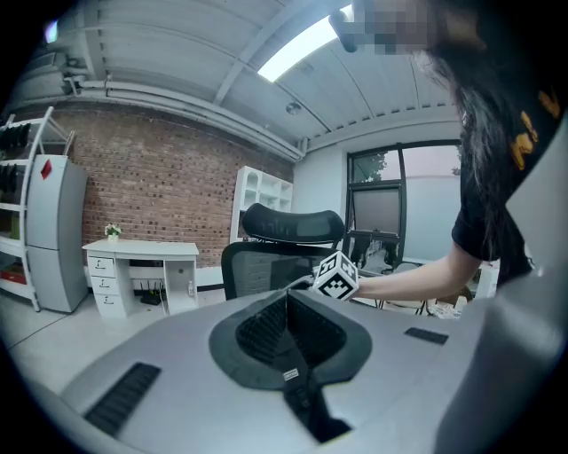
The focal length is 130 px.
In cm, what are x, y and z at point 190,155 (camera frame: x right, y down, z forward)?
(-126.8, -95.4, 147.9)

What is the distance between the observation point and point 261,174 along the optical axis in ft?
6.233

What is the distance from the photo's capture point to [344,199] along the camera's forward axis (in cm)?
210.3

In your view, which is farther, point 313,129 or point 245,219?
point 313,129

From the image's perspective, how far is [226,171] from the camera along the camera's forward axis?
1846 mm

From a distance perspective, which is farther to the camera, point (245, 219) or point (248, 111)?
point (248, 111)

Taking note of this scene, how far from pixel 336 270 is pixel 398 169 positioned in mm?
2321

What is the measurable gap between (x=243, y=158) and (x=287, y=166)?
3.230 feet

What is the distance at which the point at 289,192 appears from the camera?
94.75 inches

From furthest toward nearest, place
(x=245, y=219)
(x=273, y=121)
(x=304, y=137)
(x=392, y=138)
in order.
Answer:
(x=304, y=137) > (x=273, y=121) > (x=392, y=138) > (x=245, y=219)

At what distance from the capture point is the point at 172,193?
1.398 metres

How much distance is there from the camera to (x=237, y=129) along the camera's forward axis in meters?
1.667

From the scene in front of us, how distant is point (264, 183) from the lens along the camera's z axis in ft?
6.831

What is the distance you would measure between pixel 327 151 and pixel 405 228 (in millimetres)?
1773

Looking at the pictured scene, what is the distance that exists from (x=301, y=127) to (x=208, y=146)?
155.8 centimetres

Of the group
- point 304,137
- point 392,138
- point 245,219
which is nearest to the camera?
point 245,219

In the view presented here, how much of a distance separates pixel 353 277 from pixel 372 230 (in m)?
2.137

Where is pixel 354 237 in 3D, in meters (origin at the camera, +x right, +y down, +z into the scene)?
(1.200, 0.198, 2.110)

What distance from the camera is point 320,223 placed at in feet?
1.542

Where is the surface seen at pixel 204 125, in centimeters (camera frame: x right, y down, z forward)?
(-116.3, -147.6, 152.1)

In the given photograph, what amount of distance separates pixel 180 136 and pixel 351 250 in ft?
10.378

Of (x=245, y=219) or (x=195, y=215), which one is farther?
(x=195, y=215)

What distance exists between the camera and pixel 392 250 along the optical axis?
166.6 centimetres
